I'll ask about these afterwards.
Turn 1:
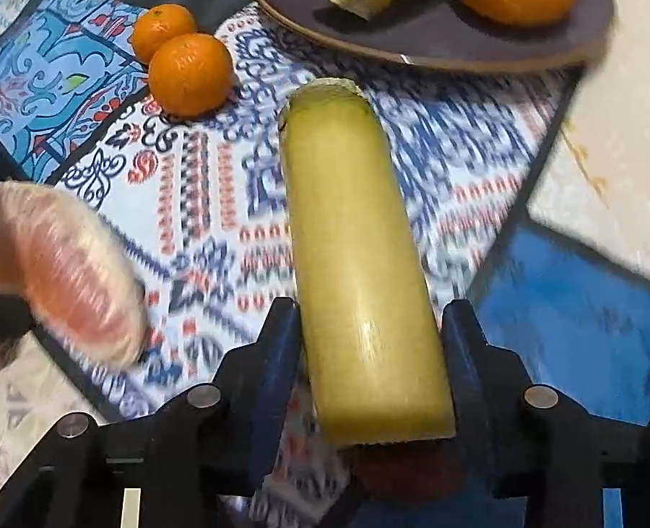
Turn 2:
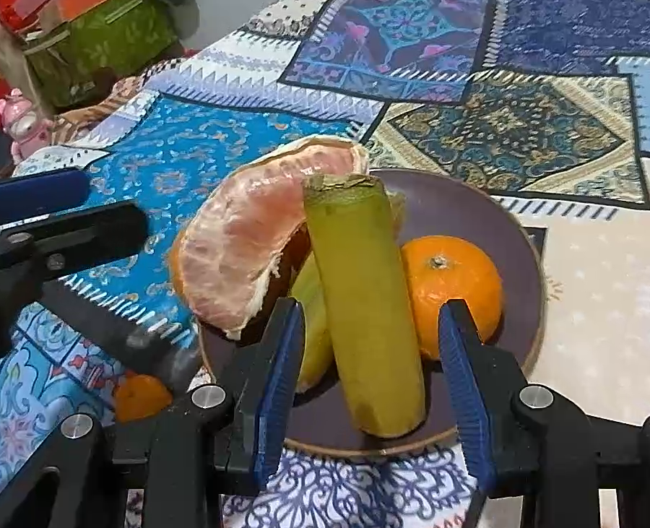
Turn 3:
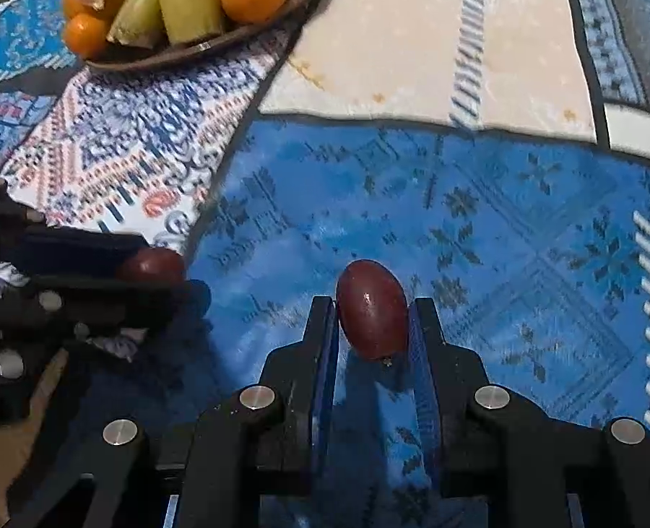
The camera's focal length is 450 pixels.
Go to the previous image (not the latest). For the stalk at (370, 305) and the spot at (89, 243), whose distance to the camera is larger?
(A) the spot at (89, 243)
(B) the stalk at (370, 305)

B

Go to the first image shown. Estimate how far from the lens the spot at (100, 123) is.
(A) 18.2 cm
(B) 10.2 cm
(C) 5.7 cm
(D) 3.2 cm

A

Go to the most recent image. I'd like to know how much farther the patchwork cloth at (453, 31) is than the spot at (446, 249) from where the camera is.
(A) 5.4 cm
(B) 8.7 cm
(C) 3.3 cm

A

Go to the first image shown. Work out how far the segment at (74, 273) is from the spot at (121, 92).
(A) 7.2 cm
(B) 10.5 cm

B

